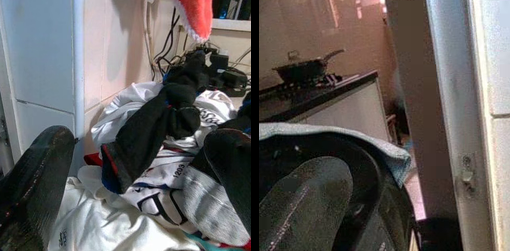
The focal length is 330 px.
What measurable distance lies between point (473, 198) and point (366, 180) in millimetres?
159

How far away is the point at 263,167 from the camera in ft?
1.043

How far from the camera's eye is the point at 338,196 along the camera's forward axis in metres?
0.094

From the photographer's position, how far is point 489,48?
1.051ft

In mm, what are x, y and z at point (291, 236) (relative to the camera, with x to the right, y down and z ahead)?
(-19, 23, 67)

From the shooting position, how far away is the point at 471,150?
355mm

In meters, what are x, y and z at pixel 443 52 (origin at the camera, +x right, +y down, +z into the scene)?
(0.059, -0.073, 0.327)

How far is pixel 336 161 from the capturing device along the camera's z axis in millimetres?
99

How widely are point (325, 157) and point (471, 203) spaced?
1.029 feet

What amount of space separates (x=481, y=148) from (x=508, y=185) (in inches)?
2.29

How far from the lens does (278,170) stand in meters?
0.312

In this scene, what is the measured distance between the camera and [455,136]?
355 mm

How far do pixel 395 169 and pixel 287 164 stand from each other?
0.100 meters

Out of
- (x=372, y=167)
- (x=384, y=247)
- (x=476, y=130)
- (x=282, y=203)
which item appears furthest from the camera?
(x=476, y=130)

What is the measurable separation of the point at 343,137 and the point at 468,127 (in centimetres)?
13.9

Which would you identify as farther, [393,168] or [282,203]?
[393,168]

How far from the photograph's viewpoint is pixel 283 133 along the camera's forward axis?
1.013 feet

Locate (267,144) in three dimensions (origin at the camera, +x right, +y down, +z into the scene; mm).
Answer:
(-109, 18, 318)

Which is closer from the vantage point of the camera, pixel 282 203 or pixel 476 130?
pixel 282 203

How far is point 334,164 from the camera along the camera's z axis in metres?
0.097

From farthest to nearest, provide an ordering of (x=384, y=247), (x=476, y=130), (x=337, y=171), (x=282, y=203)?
1. (x=476, y=130)
2. (x=384, y=247)
3. (x=337, y=171)
4. (x=282, y=203)

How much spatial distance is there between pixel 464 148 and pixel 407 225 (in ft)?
0.367

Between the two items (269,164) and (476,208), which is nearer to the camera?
(269,164)
